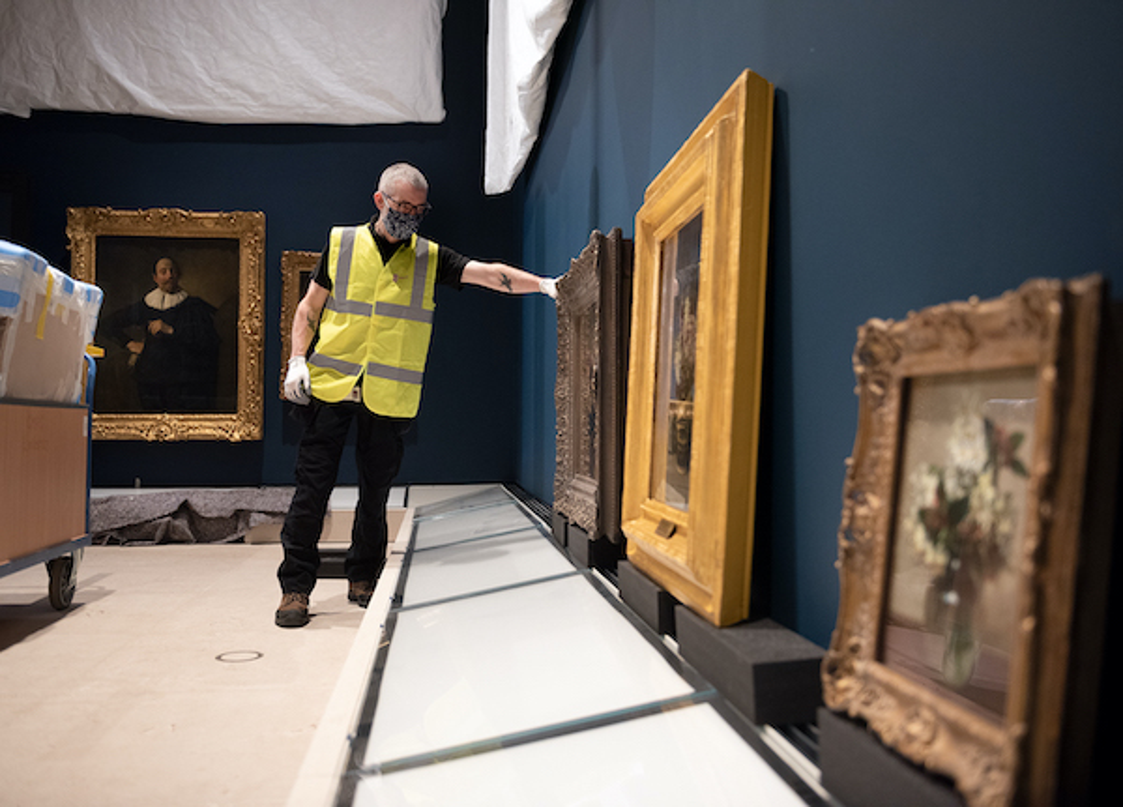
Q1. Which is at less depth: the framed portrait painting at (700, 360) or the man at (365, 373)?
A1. the framed portrait painting

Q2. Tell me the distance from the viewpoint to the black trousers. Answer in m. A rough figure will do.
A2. 3.3 meters

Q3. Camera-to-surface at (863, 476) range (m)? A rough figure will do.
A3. 1.3 meters

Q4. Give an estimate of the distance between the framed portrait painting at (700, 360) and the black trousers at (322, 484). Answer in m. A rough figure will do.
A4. 1.9 meters

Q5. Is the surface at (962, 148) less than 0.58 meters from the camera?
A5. no

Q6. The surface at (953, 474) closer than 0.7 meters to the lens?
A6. no

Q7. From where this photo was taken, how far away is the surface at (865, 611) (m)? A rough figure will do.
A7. 1.3 meters

